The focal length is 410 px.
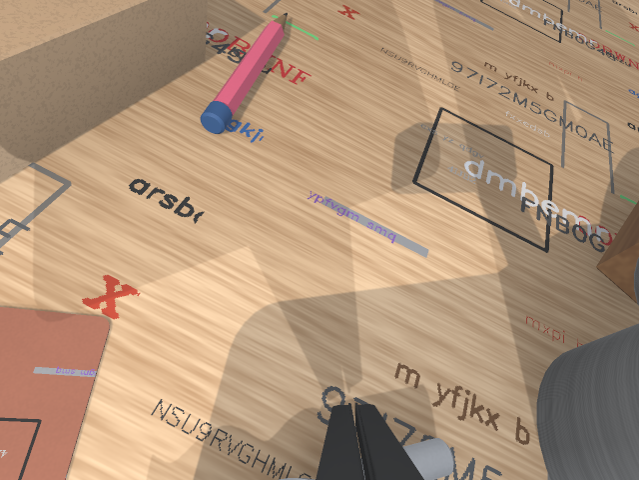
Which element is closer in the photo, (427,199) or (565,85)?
(427,199)

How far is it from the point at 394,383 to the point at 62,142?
0.450 ft

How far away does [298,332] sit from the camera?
128 mm

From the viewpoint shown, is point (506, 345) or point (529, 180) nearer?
point (506, 345)

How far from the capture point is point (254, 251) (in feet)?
0.457

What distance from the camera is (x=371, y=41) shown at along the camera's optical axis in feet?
0.757

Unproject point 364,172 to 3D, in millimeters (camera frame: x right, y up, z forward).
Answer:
(19, 29, 174)

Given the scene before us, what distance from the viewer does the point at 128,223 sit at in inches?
5.20

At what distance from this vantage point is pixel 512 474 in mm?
123

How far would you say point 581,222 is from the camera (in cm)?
19.6

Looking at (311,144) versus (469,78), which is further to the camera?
(469,78)

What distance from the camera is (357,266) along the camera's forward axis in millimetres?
148

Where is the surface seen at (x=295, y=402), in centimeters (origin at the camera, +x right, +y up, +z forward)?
(-0.7, -4.7, 11.7)

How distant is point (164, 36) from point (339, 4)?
0.132 metres

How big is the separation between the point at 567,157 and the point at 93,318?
0.237m

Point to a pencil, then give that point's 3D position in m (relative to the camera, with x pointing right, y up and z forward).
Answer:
(243, 78), at (-0.032, 0.068, 0.170)

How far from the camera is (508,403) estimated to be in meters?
0.135

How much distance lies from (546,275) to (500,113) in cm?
10.3
